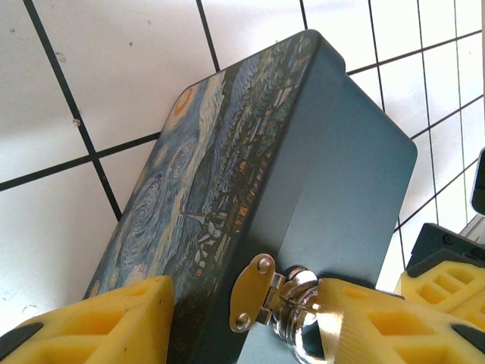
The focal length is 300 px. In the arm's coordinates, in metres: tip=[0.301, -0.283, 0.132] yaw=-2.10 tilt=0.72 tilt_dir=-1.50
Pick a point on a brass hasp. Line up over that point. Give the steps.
Brass hasp: pixel (254, 291)
Spot straight below the gripper: (245, 293)
Error right in the picture ≈ -0.002 m
Error up in the picture ≈ 0.003 m
Picture right, in the arm's axes = (cos(yaw), sin(yaw)) = (cos(-2.10), sin(-2.10)) = (-0.505, -0.863)
Picture up, in the arm's axes = (-sin(yaw), cos(yaw)) = (0.863, -0.505)
Move = error right · picture right + error up · picture up = -0.002 · (-0.505, -0.863) + 0.003 · (0.863, -0.505) = (0.004, 0.000) m
Target = tip + move = (0.301, -0.283) + (0.004, 0.000) = (0.305, -0.283) m
Distance to move = √(0.004² + 0.000²) = 0.004 m
Lined up before moving (within 0.02 m)? 0.004 < 0.02, so yes
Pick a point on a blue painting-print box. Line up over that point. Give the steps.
Blue painting-print box: pixel (228, 174)
Spot straight below the gripper: (245, 293)
Error right in the picture ≈ 0.002 m
Error up in the picture ≈ 0.037 m
Picture right, in the arm's axes = (cos(yaw), sin(yaw)) = (cos(-2.10), sin(-2.10)) = (-0.505, -0.863)
Picture up, in the arm's axes = (-sin(yaw), cos(yaw)) = (0.863, -0.505)
Move = error right · picture right + error up · picture up = 0.002 · (-0.505, -0.863) + 0.037 · (0.863, -0.505) = (0.031, -0.020) m
Target = tip + move = (0.301, -0.283) + (0.031, -0.020) = (0.332, -0.303) m
Distance to move = √(0.031² + (-0.020)²) = 0.037 m
Lined up before moving (within 0.02 m)? 0.037 ≥ 0.02, so no
